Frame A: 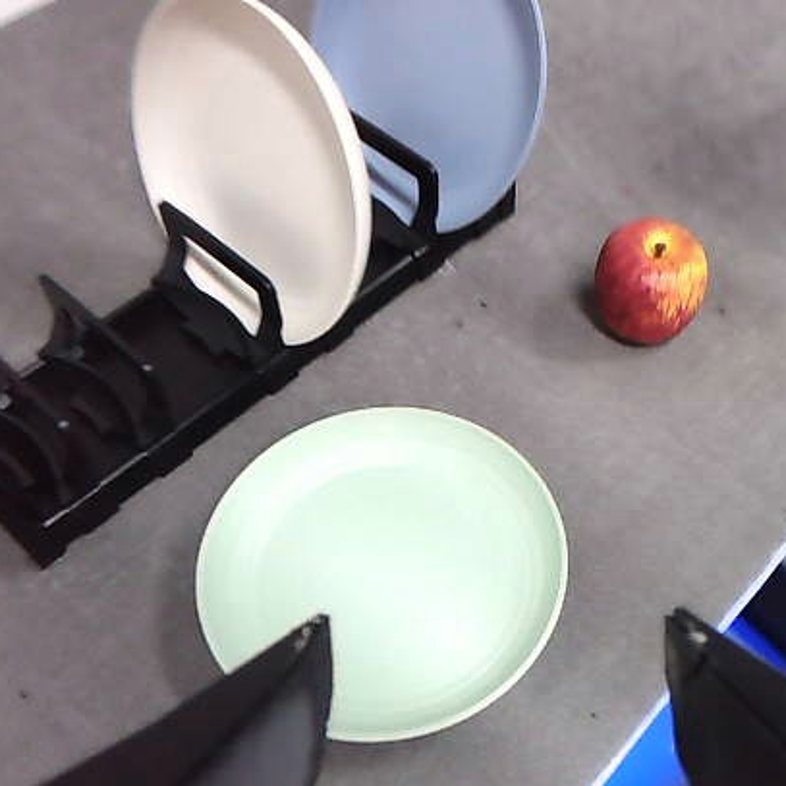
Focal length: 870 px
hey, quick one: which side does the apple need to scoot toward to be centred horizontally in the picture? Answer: left
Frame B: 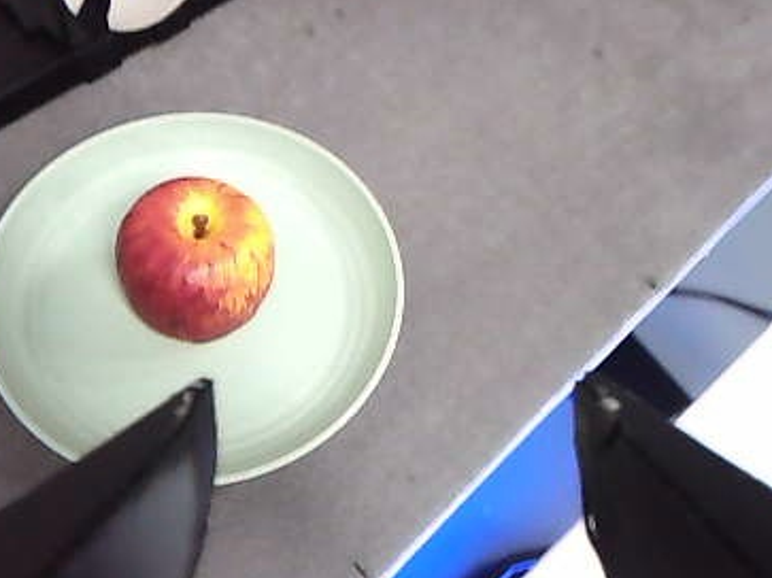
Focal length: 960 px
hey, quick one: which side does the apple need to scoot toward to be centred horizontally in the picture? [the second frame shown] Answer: right
